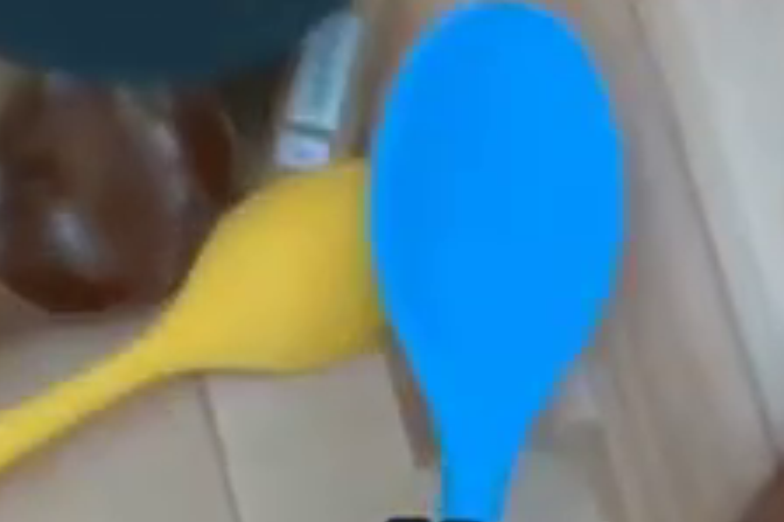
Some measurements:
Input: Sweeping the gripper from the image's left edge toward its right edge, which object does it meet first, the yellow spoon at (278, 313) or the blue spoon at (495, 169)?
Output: The yellow spoon
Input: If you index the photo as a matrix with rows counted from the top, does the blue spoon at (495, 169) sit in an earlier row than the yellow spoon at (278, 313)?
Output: Yes
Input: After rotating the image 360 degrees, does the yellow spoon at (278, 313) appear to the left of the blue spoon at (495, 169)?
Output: Yes
